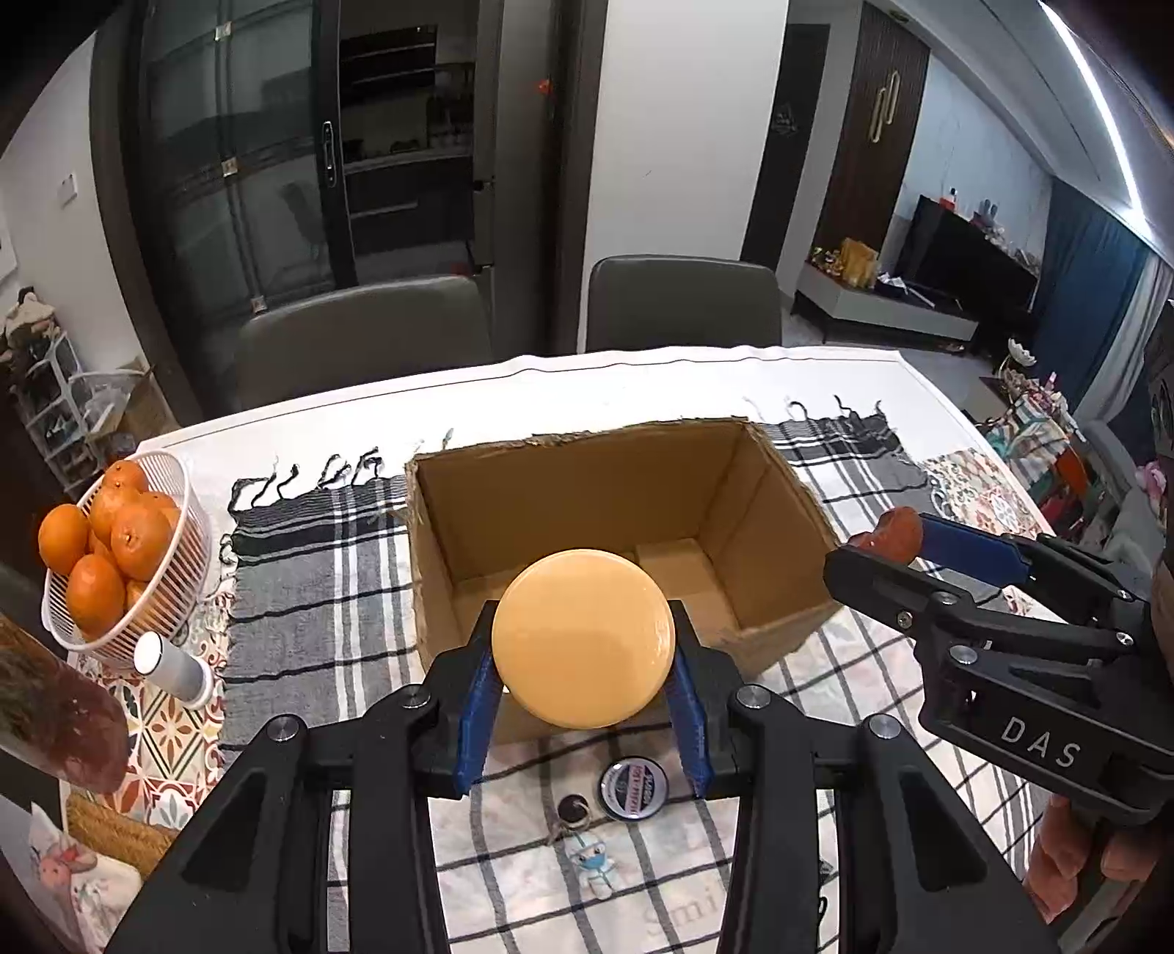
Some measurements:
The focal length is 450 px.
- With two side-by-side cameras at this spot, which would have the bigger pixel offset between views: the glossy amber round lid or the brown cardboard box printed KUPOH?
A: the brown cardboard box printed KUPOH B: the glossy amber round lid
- B
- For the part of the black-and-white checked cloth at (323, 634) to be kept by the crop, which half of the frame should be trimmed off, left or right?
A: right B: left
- A
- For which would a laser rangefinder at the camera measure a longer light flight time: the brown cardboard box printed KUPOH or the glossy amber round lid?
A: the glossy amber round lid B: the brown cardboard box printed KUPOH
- B
